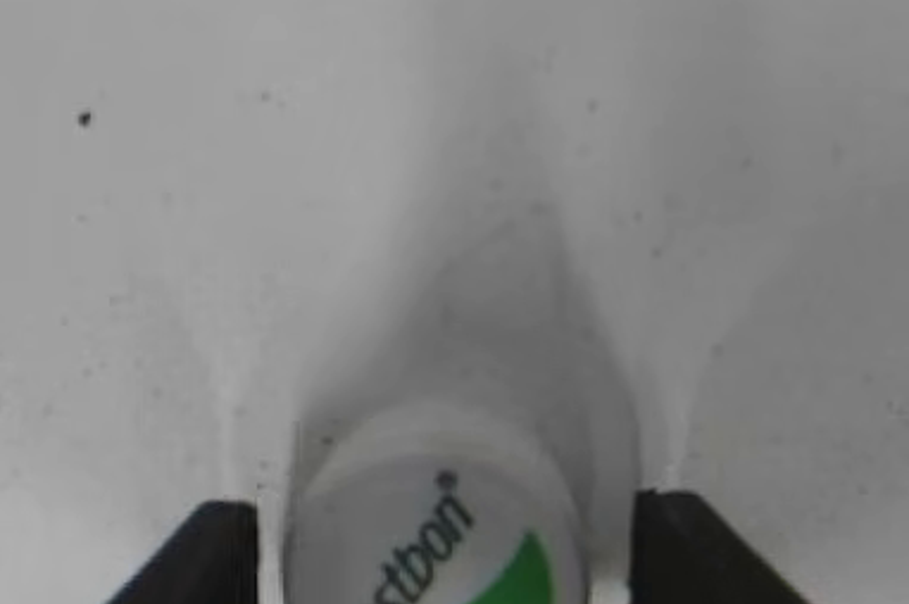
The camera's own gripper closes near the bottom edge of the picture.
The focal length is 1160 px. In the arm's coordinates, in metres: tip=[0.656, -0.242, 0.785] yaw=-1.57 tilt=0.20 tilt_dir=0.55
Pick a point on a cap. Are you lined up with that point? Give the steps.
Cap: at (436, 583)
Spot straight below the gripper: (446, 584)
Error right in the image: about 0.000 m
Error up in the image: about 0.004 m
Image right, in the arm's axes = (cos(yaw), sin(yaw)) = (cos(-1.57), sin(-1.57)) = (0.001, -1.000)
Image up, in the arm's axes = (-sin(yaw), cos(yaw)) = (1.000, 0.001)
Move = error right * image right + error up * image up = 0.000 * (0.001, -1.000) + 0.004 * (1.000, 0.001) = (0.004, 0.000) m
Goal = tip + move = (0.656, -0.242) + (0.004, 0.000) = (0.660, -0.242) m
Length of the move = sqrt(0.004^2 + 0.000^2) = 0.004 m
Lined up (within 0.02 m)? 0.004 < 0.02, so yes
